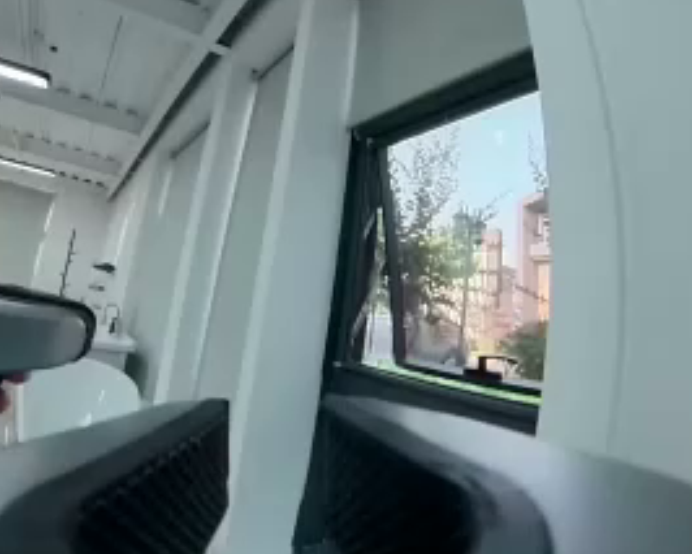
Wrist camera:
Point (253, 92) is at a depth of 2.04m.
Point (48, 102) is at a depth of 2.70m.
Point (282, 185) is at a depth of 1.16m.
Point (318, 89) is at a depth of 1.24m.
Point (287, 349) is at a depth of 1.15m.
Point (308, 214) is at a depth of 1.20m.
